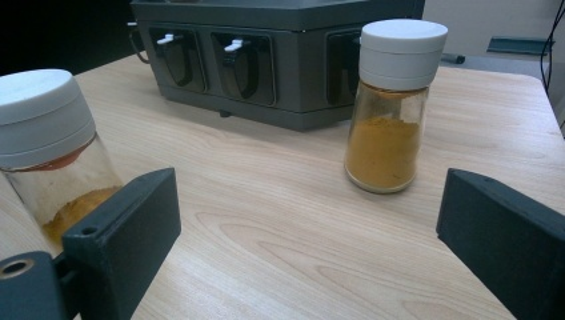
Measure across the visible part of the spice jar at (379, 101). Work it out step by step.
Real size ≈ 5.3 cm
Opposite edges: (356, 96), (423, 111)
Size in the image = √((423 - 356)² + (111 - 96)²) = 69 px
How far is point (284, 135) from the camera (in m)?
0.37
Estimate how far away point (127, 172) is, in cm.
33.1
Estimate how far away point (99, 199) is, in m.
0.18
